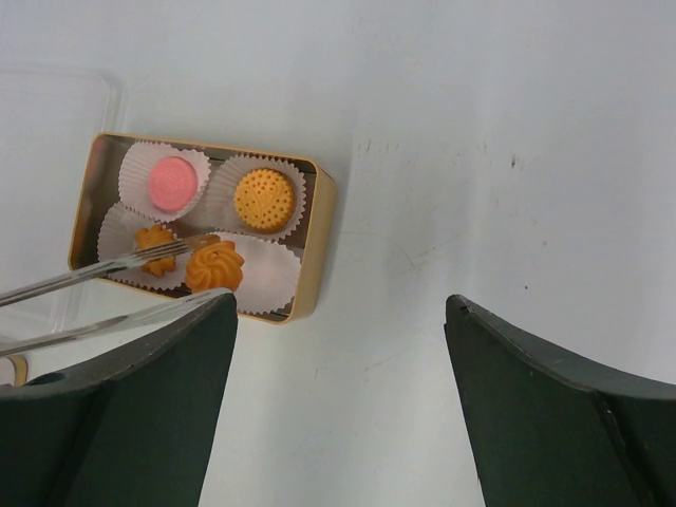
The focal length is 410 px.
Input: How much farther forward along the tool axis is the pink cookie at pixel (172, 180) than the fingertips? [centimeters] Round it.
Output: 18 cm
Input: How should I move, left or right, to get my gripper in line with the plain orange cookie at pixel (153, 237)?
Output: Left
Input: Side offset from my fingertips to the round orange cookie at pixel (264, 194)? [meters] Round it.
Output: Left by 0.06 m
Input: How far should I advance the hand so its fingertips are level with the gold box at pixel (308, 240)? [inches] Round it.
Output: 4 in
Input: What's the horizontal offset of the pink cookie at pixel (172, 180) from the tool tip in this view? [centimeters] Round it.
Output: Left by 14 cm
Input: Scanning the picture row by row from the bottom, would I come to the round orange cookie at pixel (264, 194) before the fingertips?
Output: No
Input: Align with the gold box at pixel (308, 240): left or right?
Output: Left
